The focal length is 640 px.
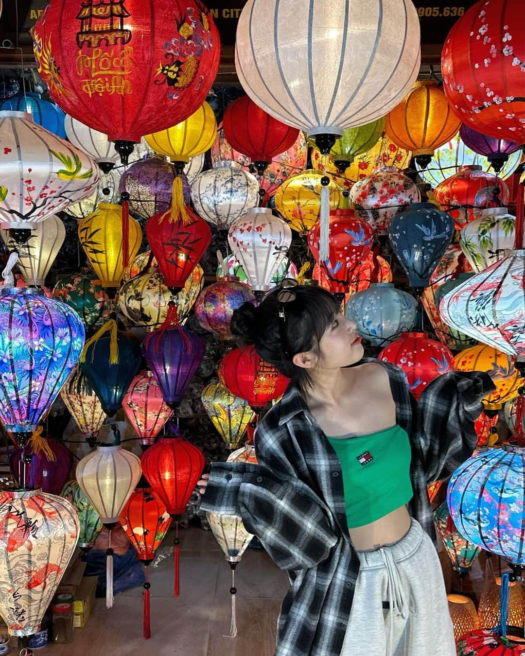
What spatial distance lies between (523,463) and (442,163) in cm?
150

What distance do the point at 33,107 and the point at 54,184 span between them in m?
0.85

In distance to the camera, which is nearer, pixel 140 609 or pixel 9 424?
pixel 9 424

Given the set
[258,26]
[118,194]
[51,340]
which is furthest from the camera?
[118,194]

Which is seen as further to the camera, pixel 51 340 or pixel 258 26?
pixel 51 340

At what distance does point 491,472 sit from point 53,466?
172cm

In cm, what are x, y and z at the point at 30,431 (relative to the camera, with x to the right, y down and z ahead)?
(-65, 29, 179)

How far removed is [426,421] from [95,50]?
1.05m

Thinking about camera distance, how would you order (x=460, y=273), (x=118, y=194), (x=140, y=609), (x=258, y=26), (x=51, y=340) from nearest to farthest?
(x=258, y=26), (x=51, y=340), (x=460, y=273), (x=118, y=194), (x=140, y=609)

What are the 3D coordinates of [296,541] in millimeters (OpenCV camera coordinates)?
(67, 415, 1244)

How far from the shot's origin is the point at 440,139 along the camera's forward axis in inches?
85.3

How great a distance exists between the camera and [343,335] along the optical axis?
1312 millimetres

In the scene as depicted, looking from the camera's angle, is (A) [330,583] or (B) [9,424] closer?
(A) [330,583]

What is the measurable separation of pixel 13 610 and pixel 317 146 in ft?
5.10

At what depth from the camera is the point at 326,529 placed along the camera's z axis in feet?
4.09

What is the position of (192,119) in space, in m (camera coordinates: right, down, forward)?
(-0.23, -0.70, 2.14)

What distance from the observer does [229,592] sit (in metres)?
3.77

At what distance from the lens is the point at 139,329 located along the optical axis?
4.05 meters

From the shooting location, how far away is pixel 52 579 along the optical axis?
190 centimetres

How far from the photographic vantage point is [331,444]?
1313mm

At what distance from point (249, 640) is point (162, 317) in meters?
1.84

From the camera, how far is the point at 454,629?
8.75 feet

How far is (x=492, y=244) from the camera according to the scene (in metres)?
1.95
